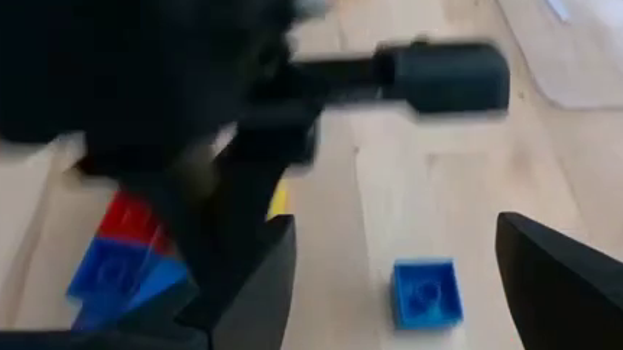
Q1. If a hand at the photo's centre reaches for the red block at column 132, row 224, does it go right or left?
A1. left

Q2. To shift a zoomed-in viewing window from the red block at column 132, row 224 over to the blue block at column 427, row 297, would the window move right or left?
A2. right

